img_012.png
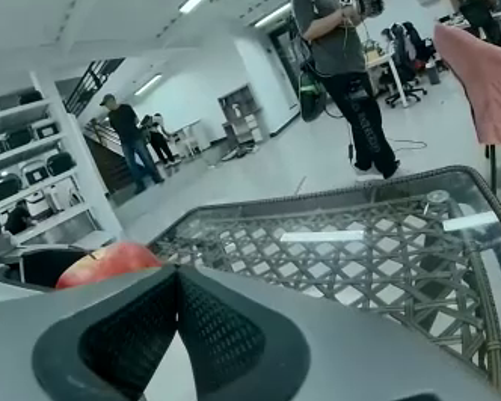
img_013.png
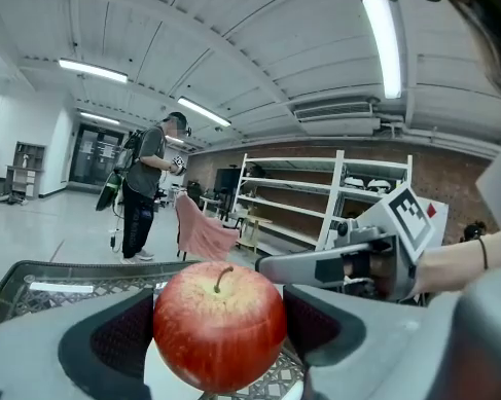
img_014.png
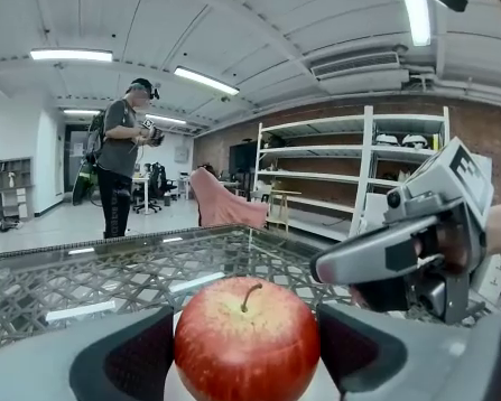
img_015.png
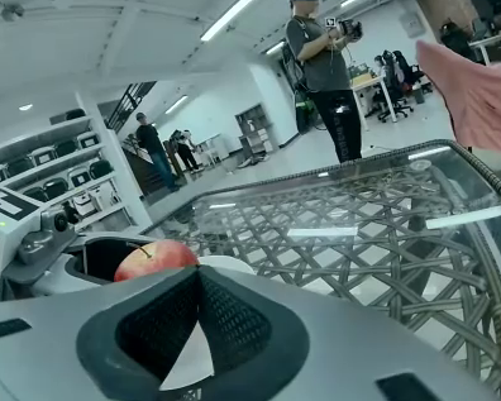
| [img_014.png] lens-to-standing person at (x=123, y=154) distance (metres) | 1.20 |
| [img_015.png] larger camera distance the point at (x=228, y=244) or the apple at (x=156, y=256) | point at (x=228, y=244) |
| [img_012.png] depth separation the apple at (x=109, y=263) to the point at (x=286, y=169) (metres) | 2.76 |
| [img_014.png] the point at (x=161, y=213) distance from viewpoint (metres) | 3.47 |
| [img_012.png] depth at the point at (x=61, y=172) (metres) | 1.91 |
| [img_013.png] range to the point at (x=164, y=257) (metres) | 1.74 |
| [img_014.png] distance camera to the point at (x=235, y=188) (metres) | 4.79 |
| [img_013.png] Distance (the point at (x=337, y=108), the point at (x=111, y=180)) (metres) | 3.29 |
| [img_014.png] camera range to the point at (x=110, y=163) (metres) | 1.13 |
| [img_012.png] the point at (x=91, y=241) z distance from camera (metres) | 2.42 |
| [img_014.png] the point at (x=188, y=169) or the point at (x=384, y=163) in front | point at (x=384, y=163) |
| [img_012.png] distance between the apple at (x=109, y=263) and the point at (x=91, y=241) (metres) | 3.01 |
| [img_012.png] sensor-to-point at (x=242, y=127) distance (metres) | 4.82 |
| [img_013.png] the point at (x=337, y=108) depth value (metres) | 2.34 |
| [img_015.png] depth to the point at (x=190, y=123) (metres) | 4.70 |
